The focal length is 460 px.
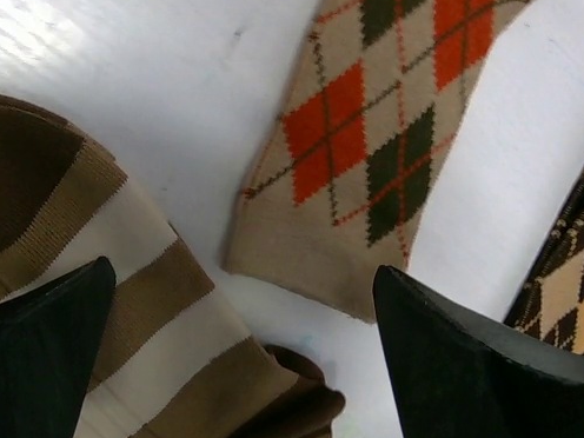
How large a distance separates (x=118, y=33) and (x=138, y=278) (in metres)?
0.076

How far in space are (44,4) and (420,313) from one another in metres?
0.131

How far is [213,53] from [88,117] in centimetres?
4.5

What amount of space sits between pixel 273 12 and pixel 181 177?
64mm

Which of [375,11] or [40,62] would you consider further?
[375,11]

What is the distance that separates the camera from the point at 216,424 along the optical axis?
0.166 metres

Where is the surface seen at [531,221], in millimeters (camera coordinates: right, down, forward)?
(118, 1, 234)

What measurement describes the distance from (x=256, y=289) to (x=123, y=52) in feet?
0.311

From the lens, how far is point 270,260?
16.4 cm

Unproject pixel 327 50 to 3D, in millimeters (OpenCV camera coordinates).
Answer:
(12, -57, 157)

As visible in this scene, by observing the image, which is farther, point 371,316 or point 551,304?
point 551,304

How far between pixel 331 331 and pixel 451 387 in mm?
107

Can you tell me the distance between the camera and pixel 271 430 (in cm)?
17.6

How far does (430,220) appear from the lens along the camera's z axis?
0.205 metres

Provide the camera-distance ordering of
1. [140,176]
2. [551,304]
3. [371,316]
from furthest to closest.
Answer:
[551,304] > [371,316] > [140,176]

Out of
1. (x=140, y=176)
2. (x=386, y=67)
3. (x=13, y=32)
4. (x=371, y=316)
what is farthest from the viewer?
(x=371, y=316)

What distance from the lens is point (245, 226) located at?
0.158 meters

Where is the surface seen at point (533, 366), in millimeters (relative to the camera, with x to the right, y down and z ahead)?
(37, 23, 73)

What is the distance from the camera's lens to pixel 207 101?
0.152 m

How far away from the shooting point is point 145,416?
6.11 inches

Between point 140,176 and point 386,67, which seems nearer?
point 140,176

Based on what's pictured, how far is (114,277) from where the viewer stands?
14.6 cm

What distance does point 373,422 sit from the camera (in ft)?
0.719
